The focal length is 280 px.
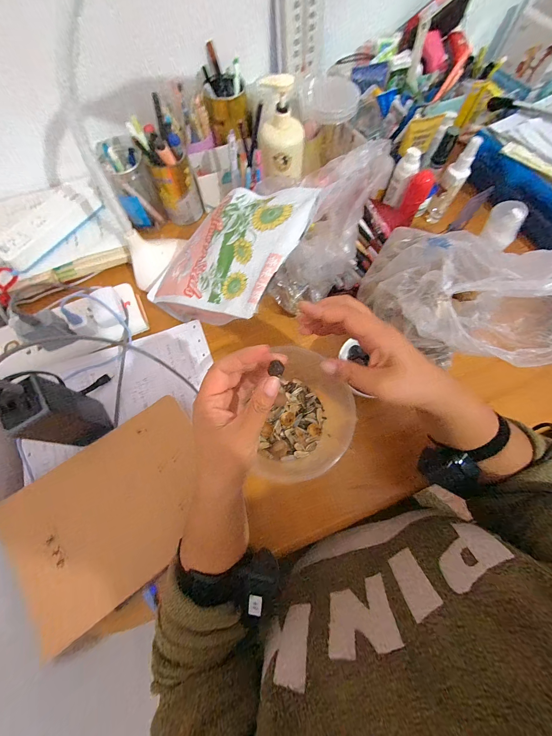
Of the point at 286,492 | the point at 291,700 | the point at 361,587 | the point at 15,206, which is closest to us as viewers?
the point at 291,700

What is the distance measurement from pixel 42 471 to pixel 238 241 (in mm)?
424

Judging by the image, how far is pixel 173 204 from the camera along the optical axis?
515 millimetres

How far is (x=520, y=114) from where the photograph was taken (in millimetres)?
543

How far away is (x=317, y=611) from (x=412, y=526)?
14.6 centimetres

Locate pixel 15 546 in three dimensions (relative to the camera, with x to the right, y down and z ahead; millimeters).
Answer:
(-318, 217, 336)

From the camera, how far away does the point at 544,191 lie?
48.7 cm

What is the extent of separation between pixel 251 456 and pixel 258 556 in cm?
18.7

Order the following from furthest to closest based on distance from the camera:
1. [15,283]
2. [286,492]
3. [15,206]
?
[15,206]
[15,283]
[286,492]

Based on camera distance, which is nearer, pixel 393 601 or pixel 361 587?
pixel 393 601

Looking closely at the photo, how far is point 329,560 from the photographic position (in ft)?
1.159

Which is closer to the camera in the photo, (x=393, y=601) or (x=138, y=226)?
(x=393, y=601)

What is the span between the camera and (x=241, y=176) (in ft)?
1.543

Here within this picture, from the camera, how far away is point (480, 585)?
0.780 ft

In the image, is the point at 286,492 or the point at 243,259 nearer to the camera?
the point at 243,259

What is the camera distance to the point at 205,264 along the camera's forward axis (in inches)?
14.35

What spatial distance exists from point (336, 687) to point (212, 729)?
104 mm

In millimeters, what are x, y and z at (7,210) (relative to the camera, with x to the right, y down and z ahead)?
(-500, -294, 515)

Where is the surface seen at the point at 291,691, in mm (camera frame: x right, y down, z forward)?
(13, 272, 232)

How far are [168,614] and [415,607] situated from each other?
239mm

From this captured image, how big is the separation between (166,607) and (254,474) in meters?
0.161

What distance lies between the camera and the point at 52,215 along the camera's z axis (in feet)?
1.563

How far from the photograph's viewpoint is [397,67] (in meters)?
0.482
